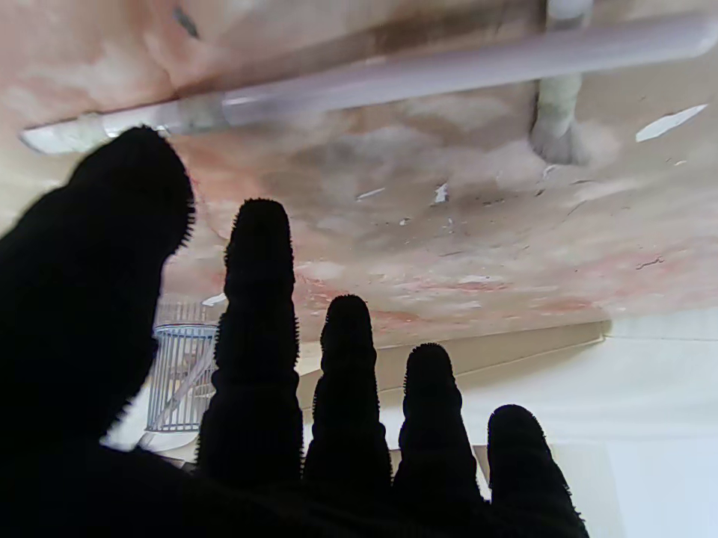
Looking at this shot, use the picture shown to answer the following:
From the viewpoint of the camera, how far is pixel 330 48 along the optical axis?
0.305 ft

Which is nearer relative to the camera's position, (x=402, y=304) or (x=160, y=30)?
(x=160, y=30)

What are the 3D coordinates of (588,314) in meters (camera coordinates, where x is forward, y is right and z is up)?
(0.435, 0.235, -0.047)

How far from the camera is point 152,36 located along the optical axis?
0.086 metres

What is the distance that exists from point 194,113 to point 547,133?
0.103 metres

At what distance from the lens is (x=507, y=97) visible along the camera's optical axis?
0.114 m

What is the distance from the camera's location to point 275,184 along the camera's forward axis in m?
0.151

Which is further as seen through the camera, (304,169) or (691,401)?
(691,401)

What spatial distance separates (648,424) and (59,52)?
526 mm

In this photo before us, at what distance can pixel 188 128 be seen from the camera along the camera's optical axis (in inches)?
4.30

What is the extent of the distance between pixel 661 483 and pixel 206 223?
1.548 ft

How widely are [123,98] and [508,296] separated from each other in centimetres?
31.6

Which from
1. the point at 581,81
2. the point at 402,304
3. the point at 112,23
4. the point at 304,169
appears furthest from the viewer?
the point at 402,304

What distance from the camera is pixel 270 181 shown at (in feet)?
0.486

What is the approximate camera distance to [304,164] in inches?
5.50

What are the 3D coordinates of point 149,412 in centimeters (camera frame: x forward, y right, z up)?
(40.1, -21.4, -14.7)

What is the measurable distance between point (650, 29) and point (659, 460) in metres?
0.451

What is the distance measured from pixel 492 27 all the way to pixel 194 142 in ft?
0.283

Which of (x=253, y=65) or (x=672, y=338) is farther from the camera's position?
(x=672, y=338)

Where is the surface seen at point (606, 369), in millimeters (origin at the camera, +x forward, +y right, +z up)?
(457, 266, -109)

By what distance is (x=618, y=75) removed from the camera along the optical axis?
0.108 m

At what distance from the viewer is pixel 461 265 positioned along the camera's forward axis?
26.5 centimetres

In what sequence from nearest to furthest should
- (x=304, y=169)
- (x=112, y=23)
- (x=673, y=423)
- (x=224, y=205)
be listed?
(x=112, y=23) → (x=304, y=169) → (x=224, y=205) → (x=673, y=423)
